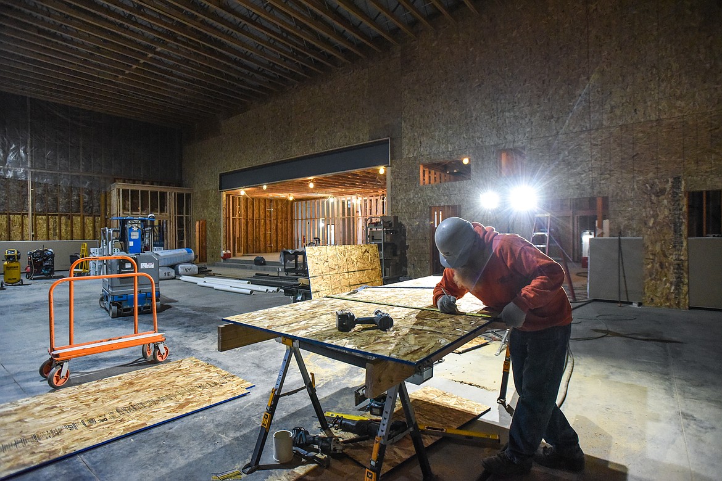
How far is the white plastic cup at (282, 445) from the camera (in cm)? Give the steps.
Edge pixels: (282, 430), (283, 464)
Real span: about 25.4 cm
Apparent span = sqrt((283 - 282)^2 + (464 - 430)^2) = 34 px
Focal length: about 380 px
Distance from the camera = focal length * real span / apparent span = 380 * 25.4 / 34 = 283.9 cm
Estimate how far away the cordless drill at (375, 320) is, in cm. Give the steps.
Edge pixels: (335, 321), (393, 320)
Real span: about 39.4 cm
Apparent span = sqrt((393 - 335)^2 + (321 - 320)^2) = 58 px
Distance from the camera = focal length * real span / apparent span = 380 * 39.4 / 58 = 258.1 cm
